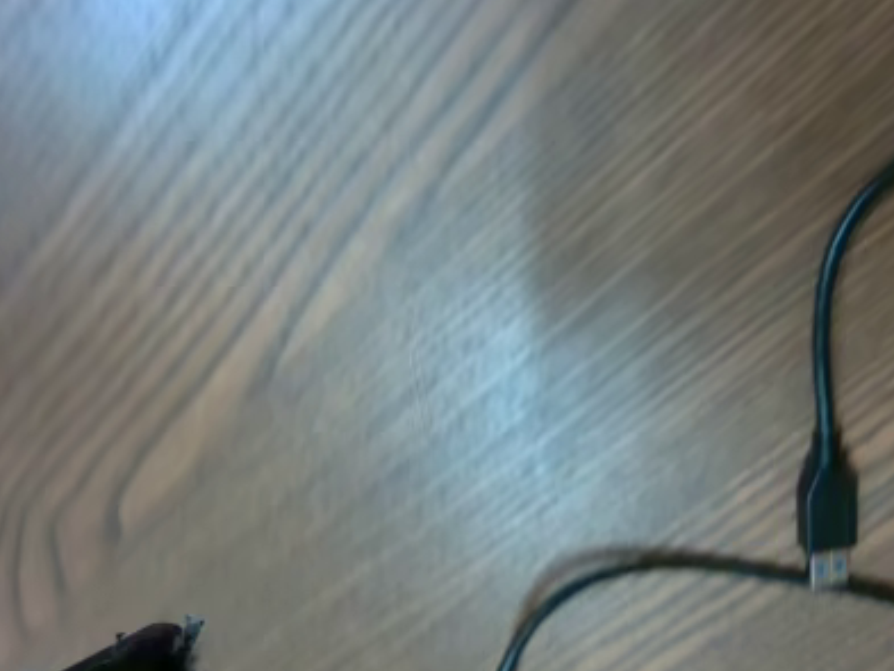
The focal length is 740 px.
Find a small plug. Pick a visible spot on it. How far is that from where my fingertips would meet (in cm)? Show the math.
Where the fingertips would meet: at (549, 668), depth ≈ 9.5 cm
Small plug: at (831, 481), depth ≈ 22.0 cm
Ahead = object depth - fingertip depth = 22.0 - 9.5 = 12.5 cm
Right of the fingertips ≈ 8.3 cm
Down from the fingertips ≈ -1.1 cm
Distance = √(ahead² + right² + down²) = √(12.5² + 8.3² + (-1.1)²) = 15.0 cm
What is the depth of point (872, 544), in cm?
22.8
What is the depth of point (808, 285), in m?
0.21
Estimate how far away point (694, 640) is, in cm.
24.7
